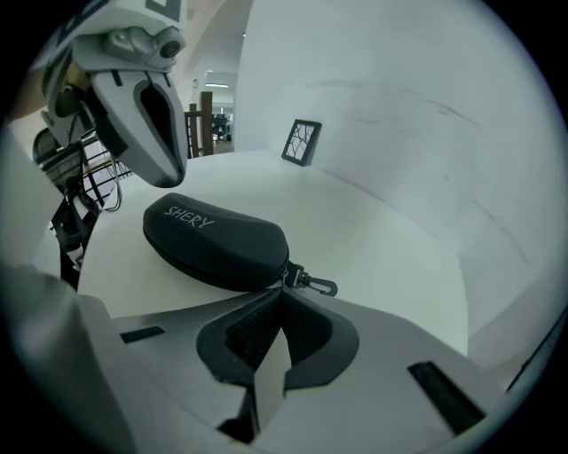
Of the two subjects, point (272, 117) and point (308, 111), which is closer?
point (308, 111)

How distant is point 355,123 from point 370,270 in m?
0.367

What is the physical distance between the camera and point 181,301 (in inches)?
4.03

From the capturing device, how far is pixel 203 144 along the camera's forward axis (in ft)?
5.030

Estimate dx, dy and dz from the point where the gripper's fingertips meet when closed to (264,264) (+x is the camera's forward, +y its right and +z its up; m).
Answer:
(0.003, -0.008, 0.018)

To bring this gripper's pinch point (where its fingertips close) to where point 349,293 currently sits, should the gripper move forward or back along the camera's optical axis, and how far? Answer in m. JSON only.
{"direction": "forward", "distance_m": 0.023}

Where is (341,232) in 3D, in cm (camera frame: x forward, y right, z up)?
(20.5, 9.4, -1.5)

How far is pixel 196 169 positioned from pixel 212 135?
5.726ft

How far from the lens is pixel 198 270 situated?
0.359ft

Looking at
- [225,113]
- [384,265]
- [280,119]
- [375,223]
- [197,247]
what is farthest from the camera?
[225,113]

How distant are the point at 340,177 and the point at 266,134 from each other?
1.342 feet

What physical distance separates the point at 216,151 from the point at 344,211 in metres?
4.204

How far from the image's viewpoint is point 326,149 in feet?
1.253

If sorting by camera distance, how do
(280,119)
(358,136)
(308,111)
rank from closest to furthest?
(358,136) < (308,111) < (280,119)

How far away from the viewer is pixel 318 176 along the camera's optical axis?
37.4 cm

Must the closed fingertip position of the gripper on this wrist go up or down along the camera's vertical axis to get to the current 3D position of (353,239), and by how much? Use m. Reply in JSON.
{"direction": "up", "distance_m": 0.028}

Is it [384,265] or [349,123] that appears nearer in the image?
[384,265]

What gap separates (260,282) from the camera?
4.28 inches

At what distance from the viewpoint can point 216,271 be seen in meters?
0.107

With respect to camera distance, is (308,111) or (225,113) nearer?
(308,111)

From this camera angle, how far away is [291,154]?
44.4cm

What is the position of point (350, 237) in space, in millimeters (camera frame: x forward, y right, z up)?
(199, 106, -21)

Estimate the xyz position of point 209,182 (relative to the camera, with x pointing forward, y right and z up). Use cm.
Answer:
(28.4, -17.4, 9.8)

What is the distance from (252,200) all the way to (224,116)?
5.411m

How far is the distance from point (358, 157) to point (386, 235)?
234 millimetres

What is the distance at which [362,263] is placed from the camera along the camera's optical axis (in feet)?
0.532

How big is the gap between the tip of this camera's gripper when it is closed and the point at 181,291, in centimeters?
9.9
